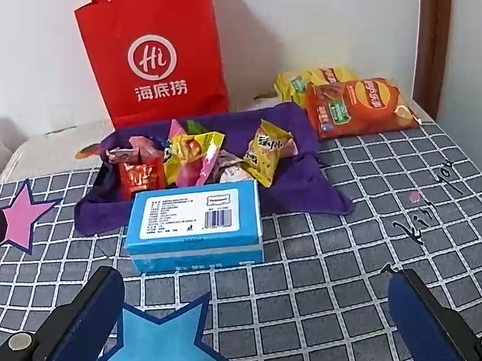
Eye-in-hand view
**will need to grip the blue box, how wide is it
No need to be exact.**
10 centimetres

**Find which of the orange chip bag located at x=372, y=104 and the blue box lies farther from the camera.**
the orange chip bag

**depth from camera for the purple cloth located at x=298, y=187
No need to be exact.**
44 centimetres

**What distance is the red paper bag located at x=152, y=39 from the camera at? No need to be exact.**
52 centimetres

